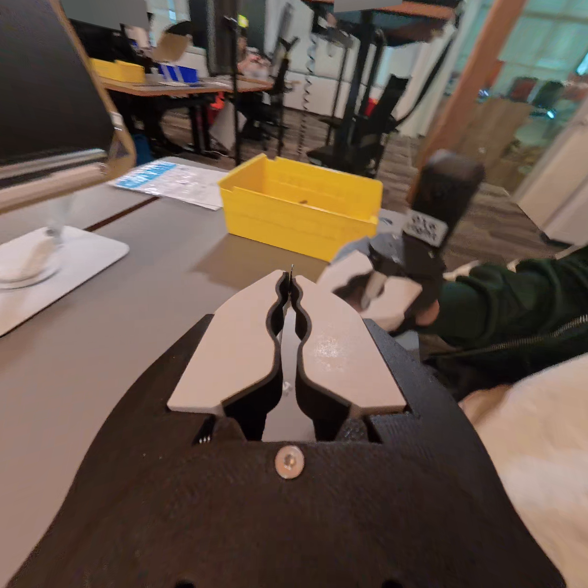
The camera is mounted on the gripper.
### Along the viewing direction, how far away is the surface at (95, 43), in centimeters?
206.2 centimeters.

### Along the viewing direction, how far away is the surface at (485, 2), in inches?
137.3 inches.

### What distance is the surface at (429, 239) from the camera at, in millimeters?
243 millimeters.

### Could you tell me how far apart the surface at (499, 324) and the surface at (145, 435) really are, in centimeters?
39.9 centimeters.

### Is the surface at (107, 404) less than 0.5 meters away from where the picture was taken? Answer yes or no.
Yes.

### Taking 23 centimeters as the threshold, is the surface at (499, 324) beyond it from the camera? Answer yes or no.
Yes.

